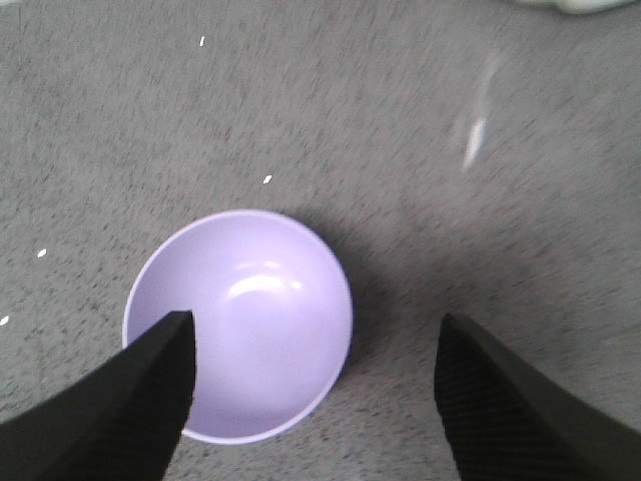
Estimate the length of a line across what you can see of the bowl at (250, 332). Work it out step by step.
True size ≈ 12.9 cm
Edges: (180, 230), (307, 415)
Apparent size = √((307 − 180)² + (415 − 230)²) = 224 px
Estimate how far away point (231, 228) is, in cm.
30.7
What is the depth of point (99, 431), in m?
0.069
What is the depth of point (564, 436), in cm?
6.8
